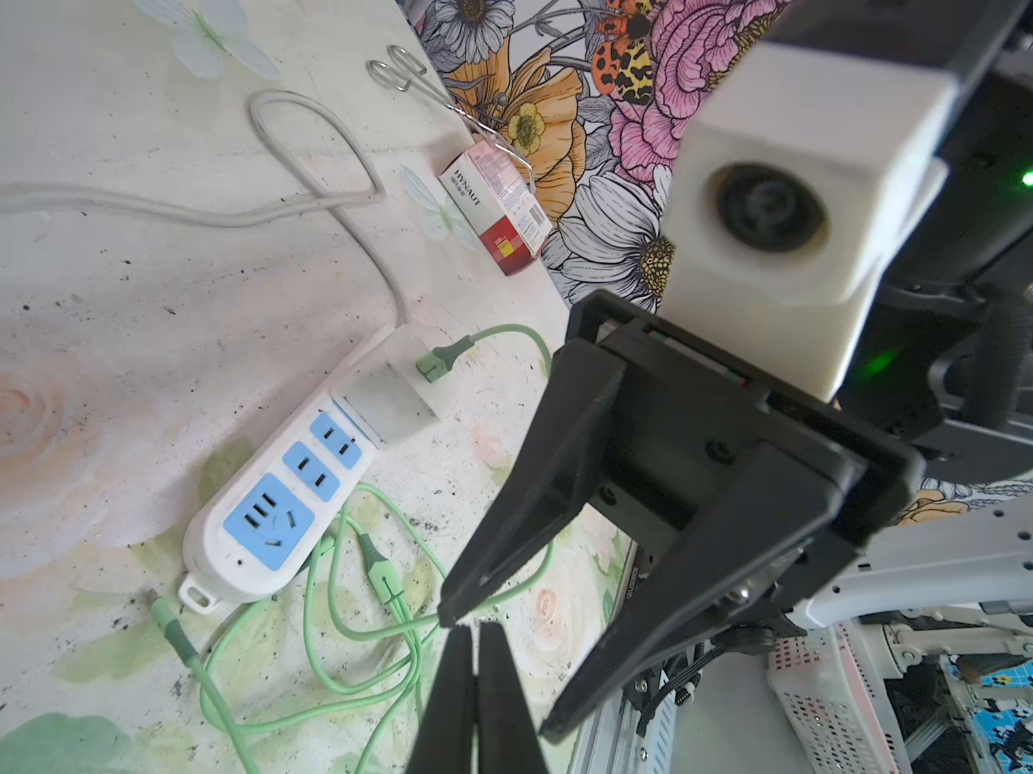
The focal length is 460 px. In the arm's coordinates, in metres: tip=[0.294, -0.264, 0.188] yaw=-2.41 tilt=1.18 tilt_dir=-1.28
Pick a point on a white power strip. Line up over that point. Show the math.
White power strip: at (256, 531)
Spot straight below the gripper: (188, 666)
Gap right in the image ≈ 0.008 m
Gap up in the image ≈ 0.054 m
Image right, in the arm's axes = (cos(yaw), sin(yaw)) = (cos(-2.41), sin(-2.41)) = (-0.744, -0.668)
Image up, in the arm's axes = (-sin(yaw), cos(yaw)) = (0.668, -0.744)
Move = gap right × image right + gap up × image up = 0.008 × (-0.744, -0.668) + 0.054 × (0.668, -0.744) = (0.030, -0.046) m
Goal = tip + move = (0.294, -0.264) + (0.030, -0.046) = (0.324, -0.310) m
Distance to move = √(0.030² + (-0.046)²) = 0.055 m
Lined up before the move (within 0.02 m)? 0.055 ≥ 0.02, so no
